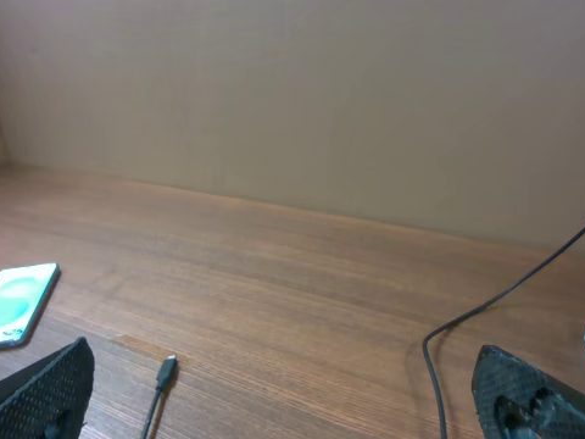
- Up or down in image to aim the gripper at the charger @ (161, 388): Down.
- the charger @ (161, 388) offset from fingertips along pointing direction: 162 mm.
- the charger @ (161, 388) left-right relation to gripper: Left.
